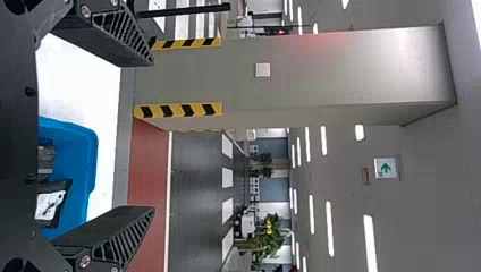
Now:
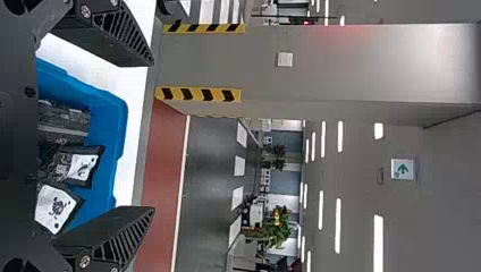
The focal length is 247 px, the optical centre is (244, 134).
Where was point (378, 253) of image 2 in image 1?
[370, 252]
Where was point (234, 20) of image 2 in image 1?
[210, 34]
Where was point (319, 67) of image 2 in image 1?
[296, 75]
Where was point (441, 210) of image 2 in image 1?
[425, 204]
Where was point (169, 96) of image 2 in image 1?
[149, 114]
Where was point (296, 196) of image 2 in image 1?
[287, 202]
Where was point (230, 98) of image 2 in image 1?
[211, 111]
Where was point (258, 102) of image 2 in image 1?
[239, 114]
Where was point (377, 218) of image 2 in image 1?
[366, 218]
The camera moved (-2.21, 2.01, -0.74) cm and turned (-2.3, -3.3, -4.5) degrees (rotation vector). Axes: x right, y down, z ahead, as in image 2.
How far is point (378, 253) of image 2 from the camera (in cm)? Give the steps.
Same point in image 1: (370, 252)
Lens distortion: small
Without the rotation = (370, 252) rotated by (2.3, 3.3, 4.5) degrees = (376, 254)
Parallax in x = 376 - 378 = -2 px, too small to triangulate
Depth by eye ≈ 358.6 cm
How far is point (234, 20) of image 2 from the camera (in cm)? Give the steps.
Same point in image 1: (210, 34)
Lens distortion: small
Without the rotation = (210, 34) rotated by (2.3, 3.3, 4.5) degrees = (232, 21)
Parallax in x = 232 - 234 = -2 px, too small to triangulate
Depth by eye ≈ 566.1 cm
